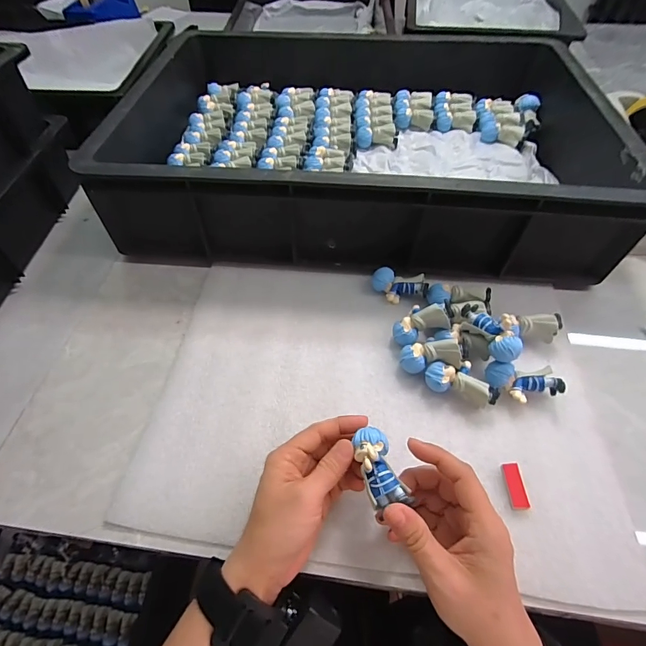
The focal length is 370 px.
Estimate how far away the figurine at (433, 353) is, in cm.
35.5
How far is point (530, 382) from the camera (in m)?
0.336
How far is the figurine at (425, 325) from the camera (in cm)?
37.4
